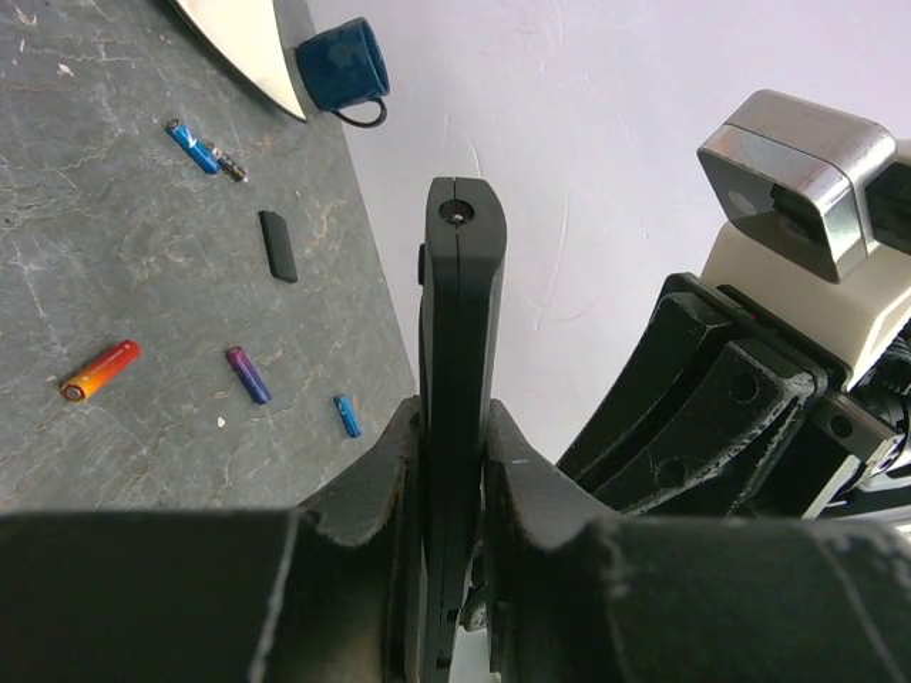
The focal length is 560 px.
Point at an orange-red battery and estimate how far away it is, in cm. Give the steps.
Position in the image: (108, 366)
Edge pixels: (66, 398), (138, 344)
Apparent span = √((138 − 66)² + (398 − 344)²) = 90 px
Actual span ≈ 4.1 cm
Depth = focal length × actual span / apparent span = 560 × 4.1 / 90 = 25.5 cm
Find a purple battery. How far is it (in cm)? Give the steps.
Position in the image: (238, 359)
Edge pixels: (232, 349), (266, 402)
Apparent span = √((266 − 232)² + (402 − 349)²) = 63 px
Actual span ≈ 4.3 cm
Depth = focal length × actual span / apparent span = 560 × 4.3 / 63 = 38.2 cm
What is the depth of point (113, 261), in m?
0.282
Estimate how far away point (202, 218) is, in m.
0.371
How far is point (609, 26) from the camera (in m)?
0.752
